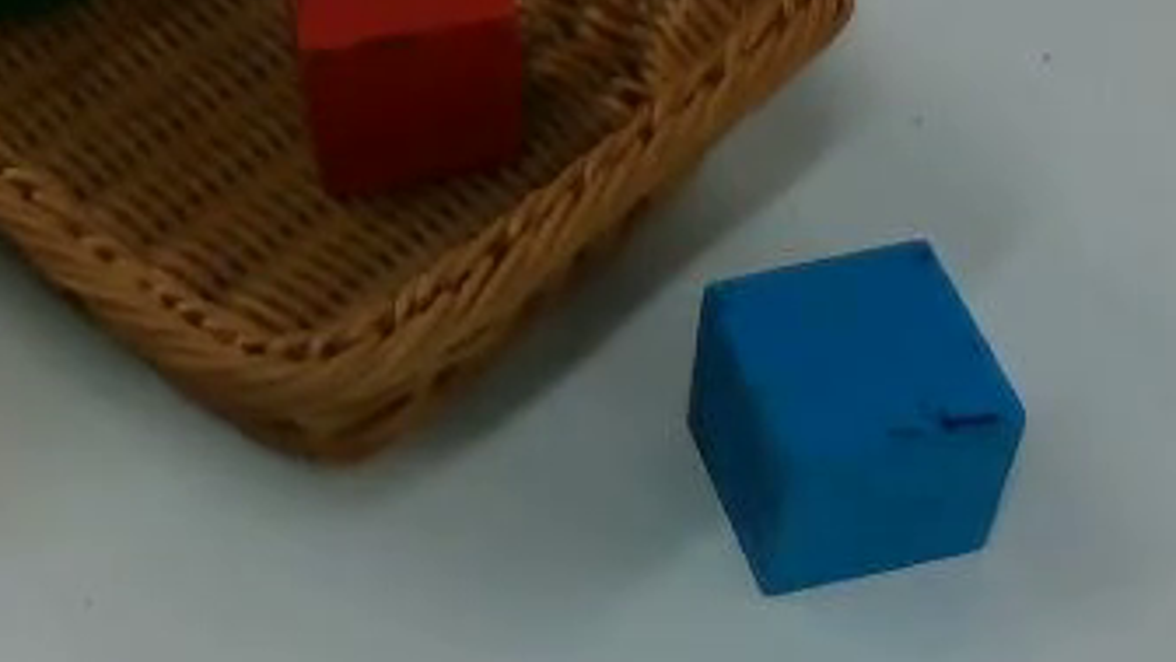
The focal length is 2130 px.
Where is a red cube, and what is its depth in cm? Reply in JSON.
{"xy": [404, 8], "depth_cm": 48.2}
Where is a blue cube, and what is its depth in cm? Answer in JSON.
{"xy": [855, 411], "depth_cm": 41.7}
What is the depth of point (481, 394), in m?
0.48
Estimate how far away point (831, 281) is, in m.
0.44
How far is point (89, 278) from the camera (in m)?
0.43
